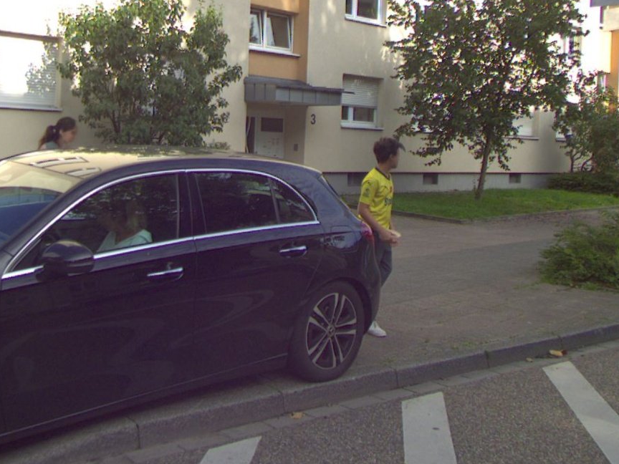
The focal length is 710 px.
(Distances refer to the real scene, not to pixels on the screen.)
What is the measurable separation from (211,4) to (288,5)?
16.8ft

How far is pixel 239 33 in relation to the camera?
15976 millimetres

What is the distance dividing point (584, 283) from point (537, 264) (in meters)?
1.16

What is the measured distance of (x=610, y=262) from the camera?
910cm

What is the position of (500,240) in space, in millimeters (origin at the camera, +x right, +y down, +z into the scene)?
(2941, 104, 12184)

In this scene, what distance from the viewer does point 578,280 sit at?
9.02 m

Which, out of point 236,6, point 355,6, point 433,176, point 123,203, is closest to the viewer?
point 123,203

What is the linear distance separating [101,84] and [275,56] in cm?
663

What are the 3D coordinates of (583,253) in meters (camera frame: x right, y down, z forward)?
(3.11, 0.20, 9.14)

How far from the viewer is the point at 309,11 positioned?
58.0 feet

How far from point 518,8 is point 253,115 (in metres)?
7.07

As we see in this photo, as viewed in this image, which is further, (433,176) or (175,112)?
(433,176)

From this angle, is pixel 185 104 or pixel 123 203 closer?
pixel 123 203

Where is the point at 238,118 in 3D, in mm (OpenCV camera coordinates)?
(-1628, -2495, 16227)

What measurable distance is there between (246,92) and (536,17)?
629 cm

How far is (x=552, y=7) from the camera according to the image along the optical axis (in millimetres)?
17186

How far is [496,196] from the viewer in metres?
19.4

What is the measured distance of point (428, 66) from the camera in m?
19.2

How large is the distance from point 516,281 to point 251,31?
9669 millimetres

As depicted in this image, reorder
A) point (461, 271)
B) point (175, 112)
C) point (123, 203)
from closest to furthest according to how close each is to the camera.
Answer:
point (123, 203), point (461, 271), point (175, 112)

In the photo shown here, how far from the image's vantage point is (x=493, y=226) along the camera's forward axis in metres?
14.8

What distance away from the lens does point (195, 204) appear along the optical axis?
392 centimetres

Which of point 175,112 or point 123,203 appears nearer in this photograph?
point 123,203
